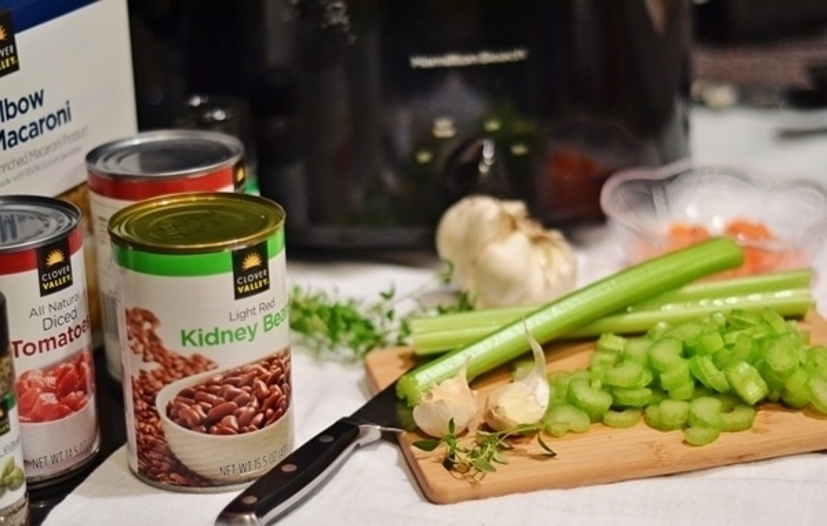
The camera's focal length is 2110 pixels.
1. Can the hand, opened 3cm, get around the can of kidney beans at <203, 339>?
no
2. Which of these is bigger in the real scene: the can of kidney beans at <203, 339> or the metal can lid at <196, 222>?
can of kidney beans
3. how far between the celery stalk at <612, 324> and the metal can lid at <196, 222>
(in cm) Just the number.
22.5
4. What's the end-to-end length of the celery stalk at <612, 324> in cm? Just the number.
19.1
